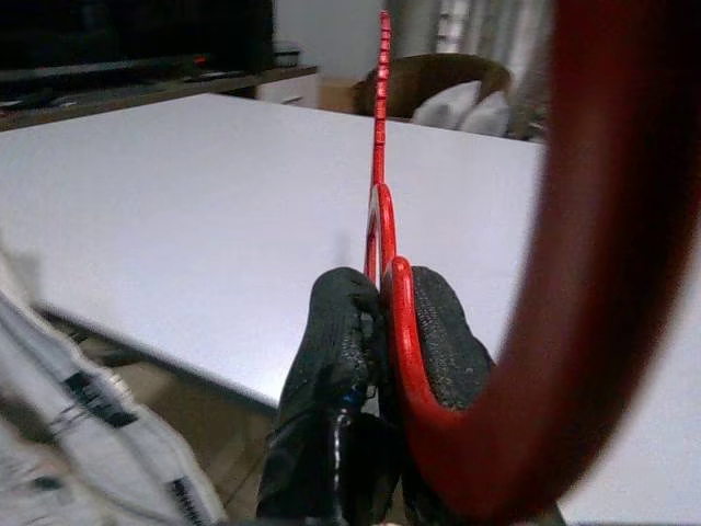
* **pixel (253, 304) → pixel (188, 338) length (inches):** 1.9
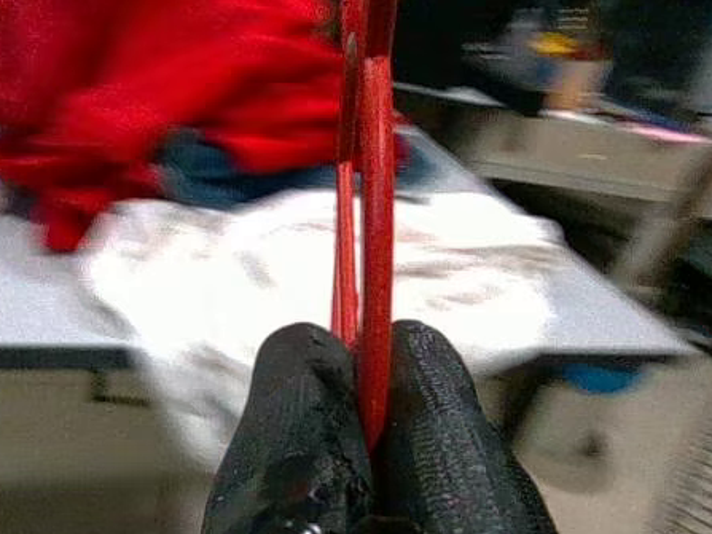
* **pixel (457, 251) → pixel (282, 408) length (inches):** 15.1
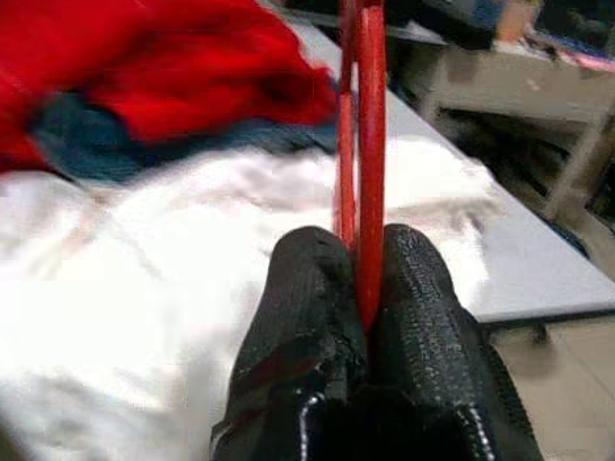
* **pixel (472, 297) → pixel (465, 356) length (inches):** 10.9
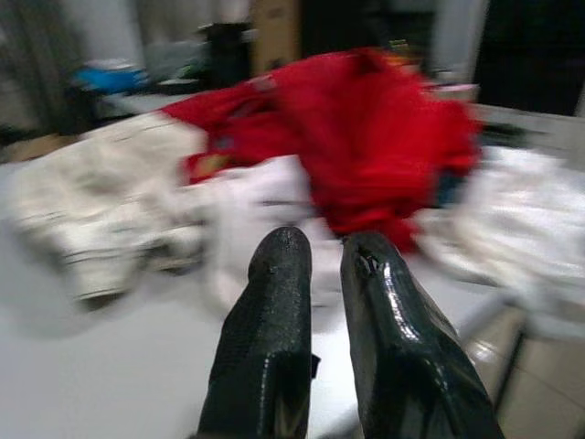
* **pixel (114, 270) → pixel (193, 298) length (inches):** 3.0
